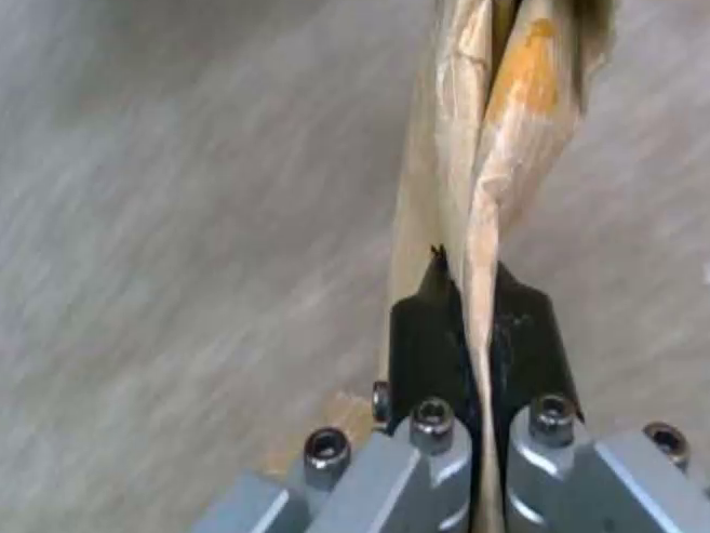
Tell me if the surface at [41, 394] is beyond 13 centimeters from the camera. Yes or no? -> Yes.
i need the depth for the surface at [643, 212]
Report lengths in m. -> About 0.255 meters.
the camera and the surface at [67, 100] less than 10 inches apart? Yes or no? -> No.
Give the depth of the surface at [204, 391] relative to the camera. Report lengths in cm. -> About 23.1 centimeters.
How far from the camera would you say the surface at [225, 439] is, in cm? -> About 22.2 centimeters.
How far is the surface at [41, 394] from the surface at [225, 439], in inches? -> About 3.2 inches.
